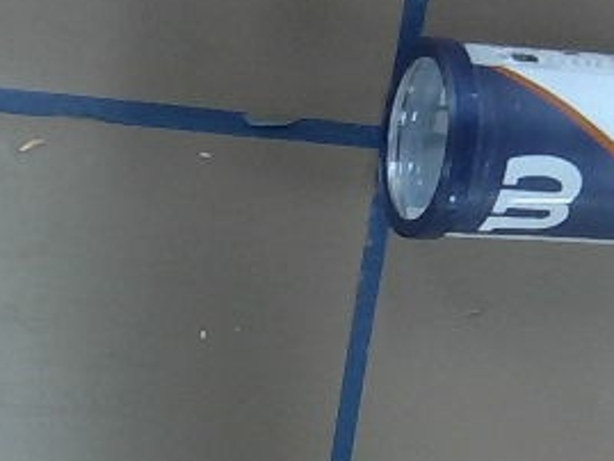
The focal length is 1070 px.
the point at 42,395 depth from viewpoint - 18 inches.
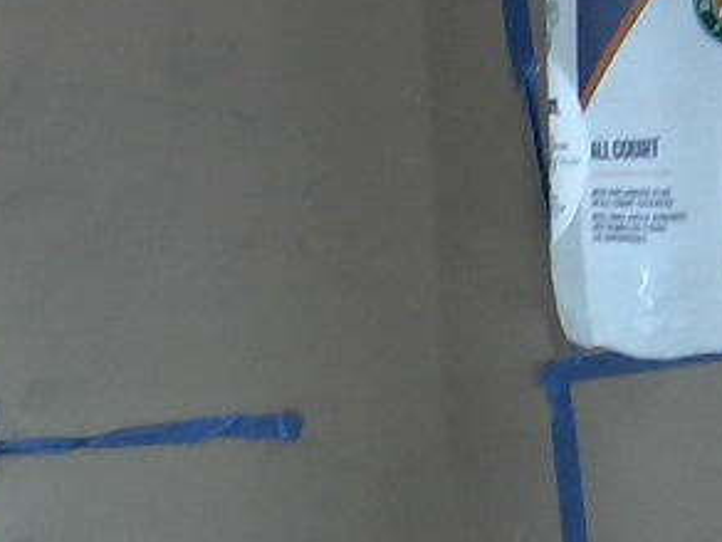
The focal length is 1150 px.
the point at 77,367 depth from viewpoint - 17 inches.
